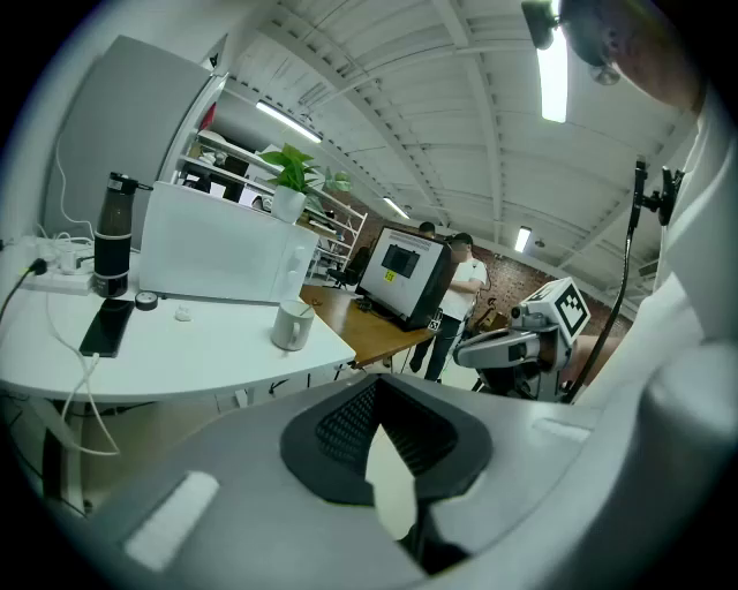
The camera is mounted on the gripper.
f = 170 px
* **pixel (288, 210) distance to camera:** 1.3 ft.
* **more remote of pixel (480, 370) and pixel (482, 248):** Pixel (482, 248).
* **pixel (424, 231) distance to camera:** 5.3 ft.
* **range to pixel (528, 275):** 11.1 ft.
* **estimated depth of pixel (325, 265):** 12.3 ft.
